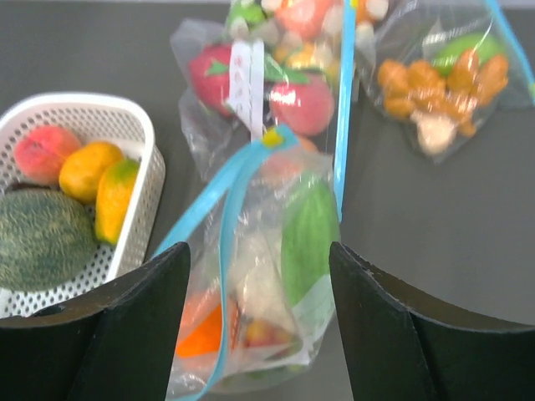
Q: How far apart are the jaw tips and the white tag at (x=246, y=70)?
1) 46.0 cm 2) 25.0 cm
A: 2
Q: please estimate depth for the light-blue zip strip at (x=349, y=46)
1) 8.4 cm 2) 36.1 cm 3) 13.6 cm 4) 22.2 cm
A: 2
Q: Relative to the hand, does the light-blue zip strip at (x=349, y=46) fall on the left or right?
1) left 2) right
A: 2
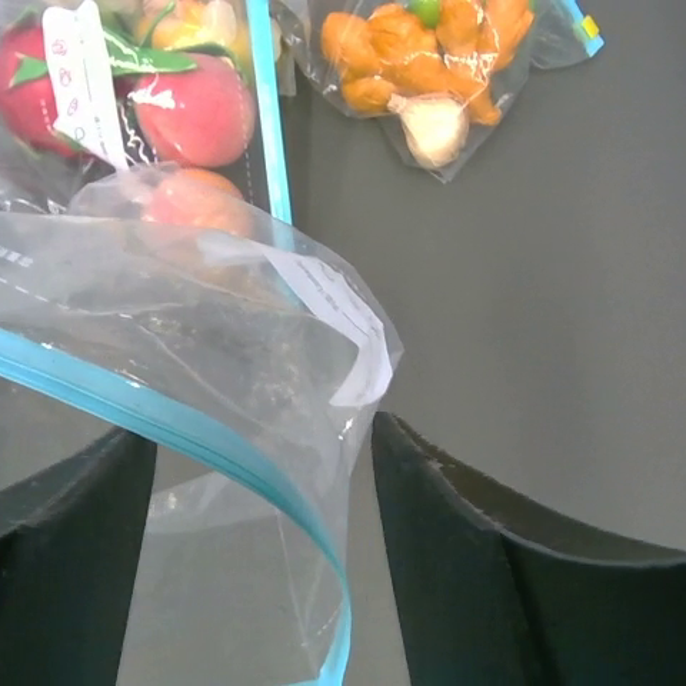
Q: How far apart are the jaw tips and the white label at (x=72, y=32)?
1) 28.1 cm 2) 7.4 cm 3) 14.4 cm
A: 1
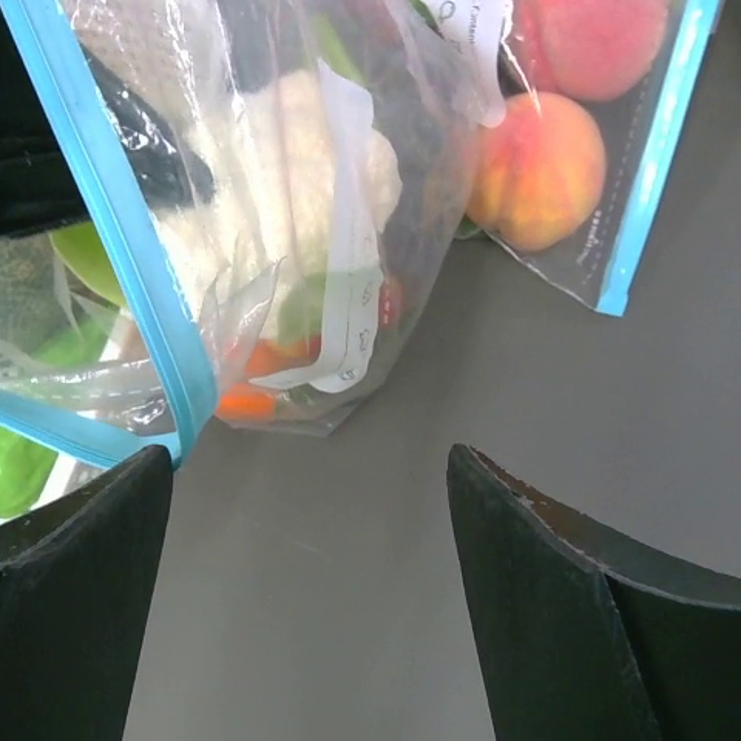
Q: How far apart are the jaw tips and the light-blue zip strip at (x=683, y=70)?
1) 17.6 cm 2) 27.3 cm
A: 2
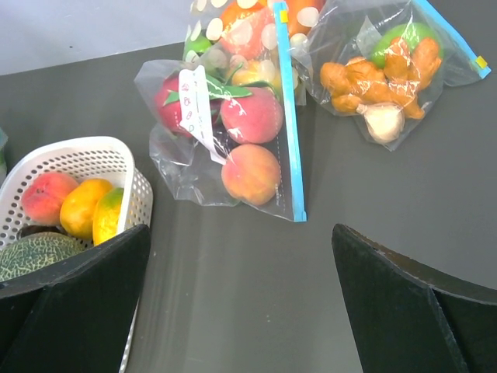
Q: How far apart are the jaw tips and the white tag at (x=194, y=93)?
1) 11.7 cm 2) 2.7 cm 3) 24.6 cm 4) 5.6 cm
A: 3
